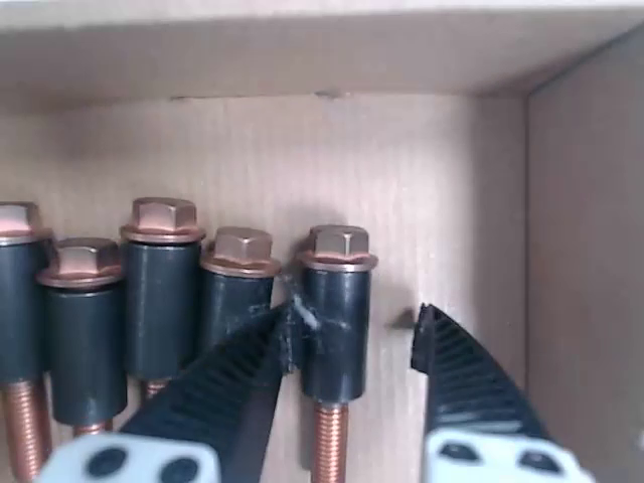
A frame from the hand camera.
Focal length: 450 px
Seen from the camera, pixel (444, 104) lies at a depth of 118 millimetres.
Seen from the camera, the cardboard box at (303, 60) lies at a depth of 93 millimetres.
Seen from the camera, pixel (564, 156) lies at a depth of 106 millimetres.
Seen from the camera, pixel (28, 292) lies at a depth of 106 millimetres.
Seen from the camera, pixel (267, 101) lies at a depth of 114 millimetres.
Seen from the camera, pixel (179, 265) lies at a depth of 109 millimetres.
